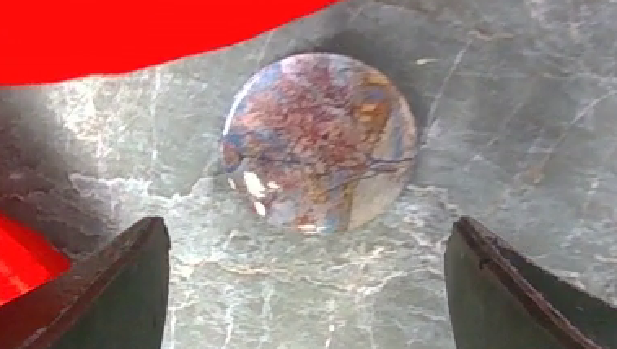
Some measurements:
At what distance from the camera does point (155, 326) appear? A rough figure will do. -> 13 centimeters from the camera.
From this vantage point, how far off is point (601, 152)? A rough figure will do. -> I'd estimate 16 centimeters.
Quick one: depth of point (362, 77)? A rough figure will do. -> Roughly 15 centimeters from the viewpoint.
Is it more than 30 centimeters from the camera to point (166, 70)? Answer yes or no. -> No
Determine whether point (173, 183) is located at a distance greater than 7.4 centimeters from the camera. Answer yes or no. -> Yes
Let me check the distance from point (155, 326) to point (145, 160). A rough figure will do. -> About 5 centimeters, straight-line.
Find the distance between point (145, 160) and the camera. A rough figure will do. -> I'd estimate 17 centimeters.
